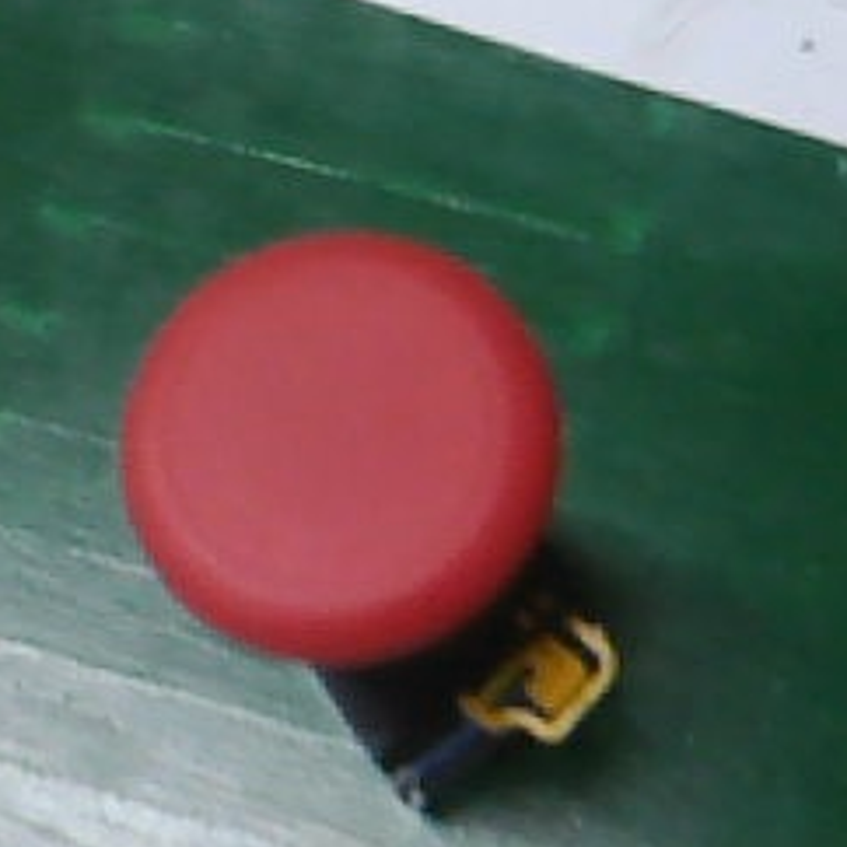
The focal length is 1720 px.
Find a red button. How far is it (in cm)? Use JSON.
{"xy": [341, 460], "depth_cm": 14.5}
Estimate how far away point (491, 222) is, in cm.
22.9
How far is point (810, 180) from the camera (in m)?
0.23
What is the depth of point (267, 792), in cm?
21.3
